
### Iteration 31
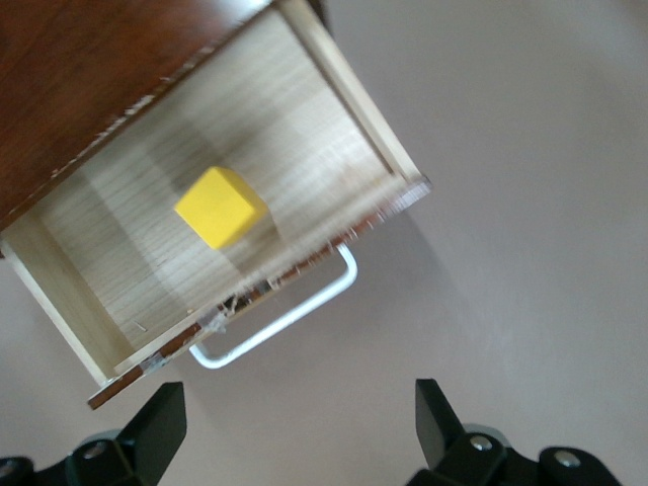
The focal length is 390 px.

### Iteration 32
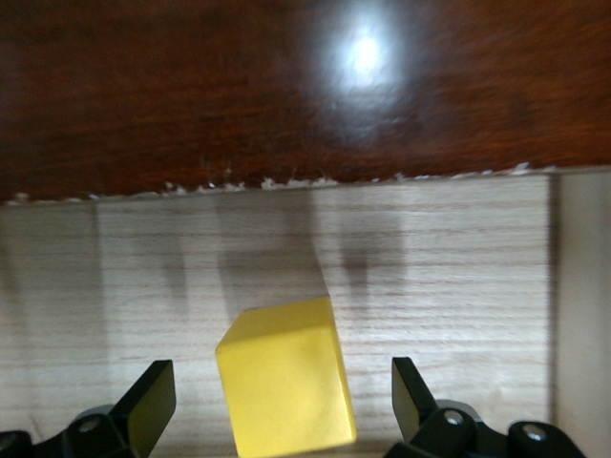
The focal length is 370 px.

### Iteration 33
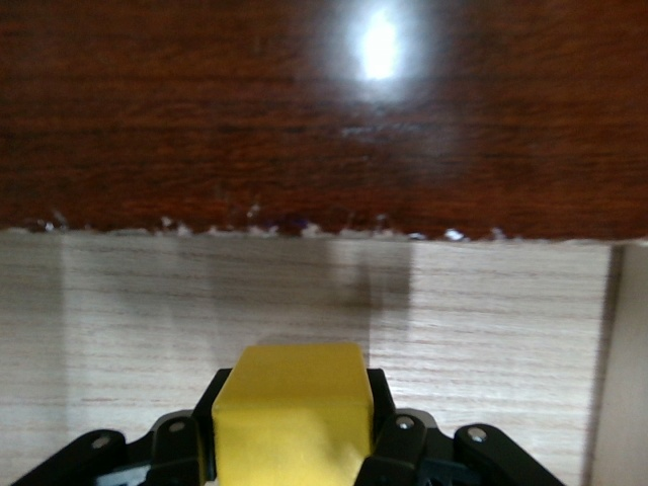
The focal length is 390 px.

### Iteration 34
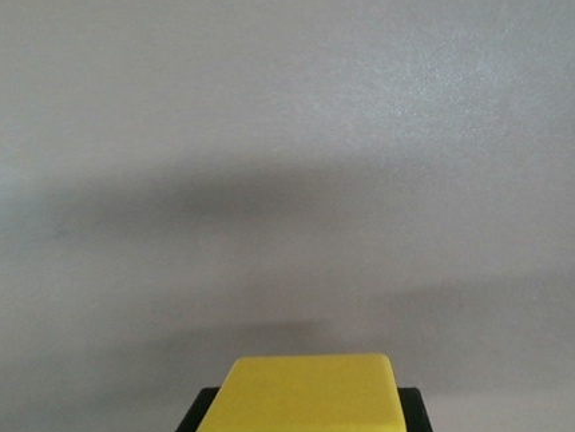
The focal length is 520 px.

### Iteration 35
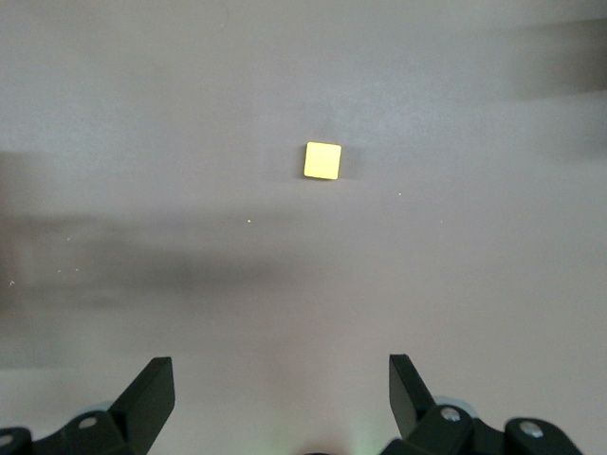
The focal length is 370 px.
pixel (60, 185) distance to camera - 0.60m
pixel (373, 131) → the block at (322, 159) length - 0.10m
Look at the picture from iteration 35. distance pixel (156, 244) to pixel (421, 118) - 0.47m
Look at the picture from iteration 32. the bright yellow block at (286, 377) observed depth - 0.14m
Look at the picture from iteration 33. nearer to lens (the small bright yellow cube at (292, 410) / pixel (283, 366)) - the small bright yellow cube at (292, 410)
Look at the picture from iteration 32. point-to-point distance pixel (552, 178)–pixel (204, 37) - 0.17m
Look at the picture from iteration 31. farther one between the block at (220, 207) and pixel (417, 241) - pixel (417, 241)
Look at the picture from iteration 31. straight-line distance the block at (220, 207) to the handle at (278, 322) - 0.11m
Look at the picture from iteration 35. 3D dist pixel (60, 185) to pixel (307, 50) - 0.46m
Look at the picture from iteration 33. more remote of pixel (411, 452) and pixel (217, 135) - pixel (411, 452)
